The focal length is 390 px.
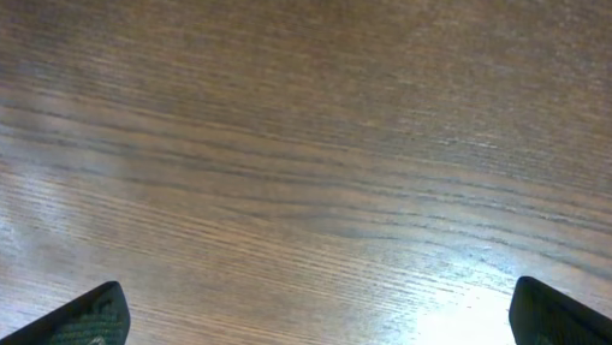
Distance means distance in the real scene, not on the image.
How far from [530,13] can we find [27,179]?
0.21 metres

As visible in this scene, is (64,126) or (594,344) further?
(64,126)

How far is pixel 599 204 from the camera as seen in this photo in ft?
0.50

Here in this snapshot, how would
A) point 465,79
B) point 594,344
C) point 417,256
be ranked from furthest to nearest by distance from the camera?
point 417,256 > point 465,79 > point 594,344

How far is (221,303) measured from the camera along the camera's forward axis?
17.8 cm

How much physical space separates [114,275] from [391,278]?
0.400 feet

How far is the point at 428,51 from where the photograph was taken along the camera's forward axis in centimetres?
13.9

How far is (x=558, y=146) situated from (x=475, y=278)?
65 millimetres

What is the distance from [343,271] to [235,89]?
88mm

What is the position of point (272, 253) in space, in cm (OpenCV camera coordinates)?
(-1.4, 3.4, 16.9)

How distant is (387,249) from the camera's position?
0.541 feet

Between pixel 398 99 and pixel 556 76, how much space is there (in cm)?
5.9

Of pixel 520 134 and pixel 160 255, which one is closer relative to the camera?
pixel 520 134

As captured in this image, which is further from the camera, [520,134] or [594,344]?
[520,134]

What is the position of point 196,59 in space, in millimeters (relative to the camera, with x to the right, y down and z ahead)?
(-40, -42, 146)

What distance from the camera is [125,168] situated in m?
0.16

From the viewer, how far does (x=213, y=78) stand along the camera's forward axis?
14.7 cm

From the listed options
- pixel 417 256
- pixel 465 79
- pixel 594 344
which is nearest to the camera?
pixel 594 344

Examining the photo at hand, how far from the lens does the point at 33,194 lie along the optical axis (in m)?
0.17

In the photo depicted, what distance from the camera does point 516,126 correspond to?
0.15 metres

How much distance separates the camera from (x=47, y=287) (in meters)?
0.18

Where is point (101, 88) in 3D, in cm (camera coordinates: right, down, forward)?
(-7.8, -3.2, 15.1)
